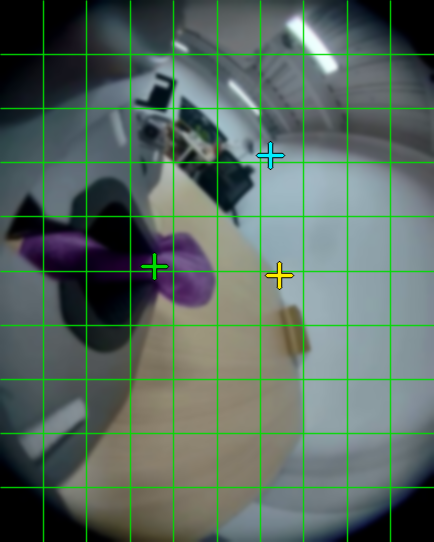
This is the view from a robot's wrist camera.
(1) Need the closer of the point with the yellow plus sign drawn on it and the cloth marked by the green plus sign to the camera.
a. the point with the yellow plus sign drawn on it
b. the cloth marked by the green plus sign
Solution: b
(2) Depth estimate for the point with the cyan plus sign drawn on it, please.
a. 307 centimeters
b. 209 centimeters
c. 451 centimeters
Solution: b
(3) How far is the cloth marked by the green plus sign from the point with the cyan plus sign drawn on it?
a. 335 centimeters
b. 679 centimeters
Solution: a
